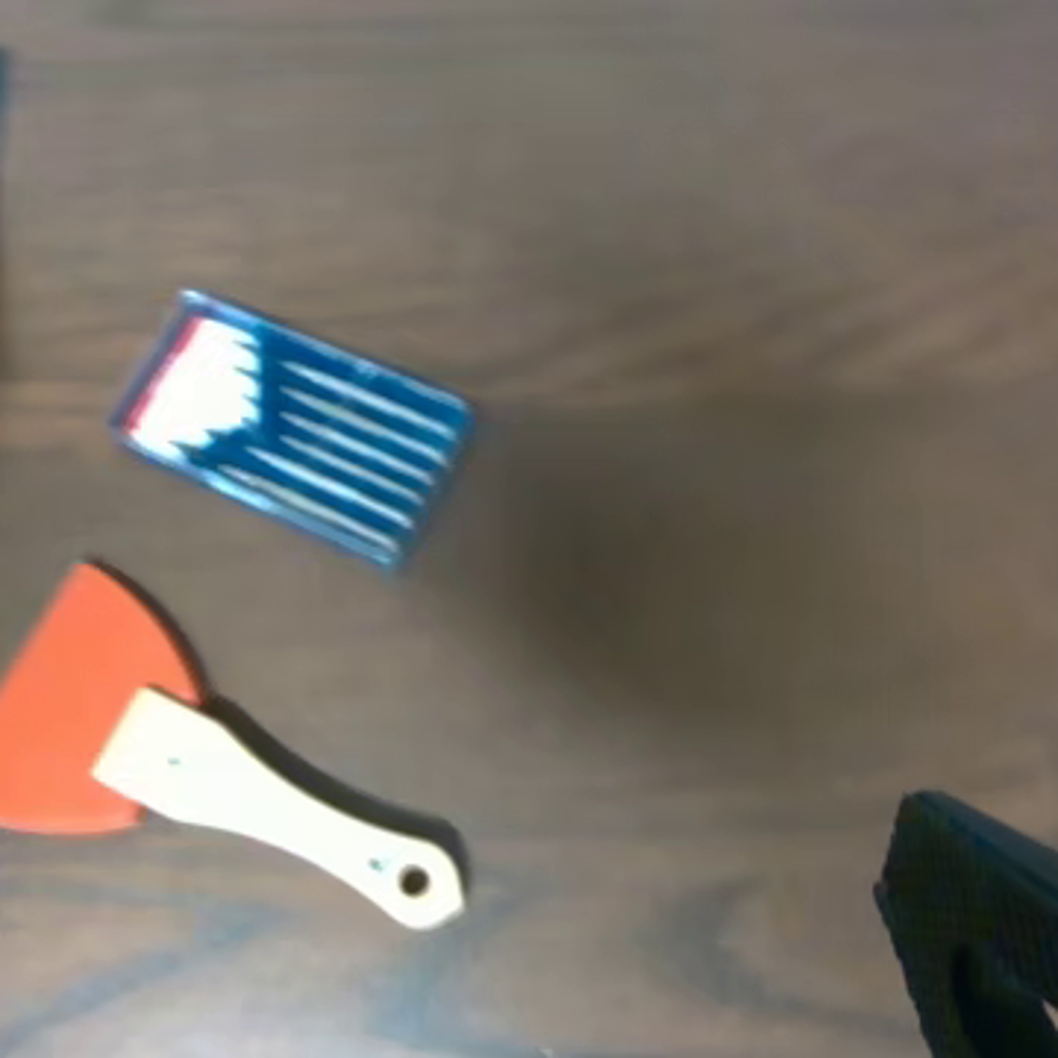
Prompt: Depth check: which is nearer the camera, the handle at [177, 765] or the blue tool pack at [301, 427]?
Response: The handle

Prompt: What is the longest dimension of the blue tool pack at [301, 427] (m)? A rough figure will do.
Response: 0.13 m

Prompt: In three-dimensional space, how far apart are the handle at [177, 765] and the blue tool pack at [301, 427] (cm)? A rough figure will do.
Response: 14 cm

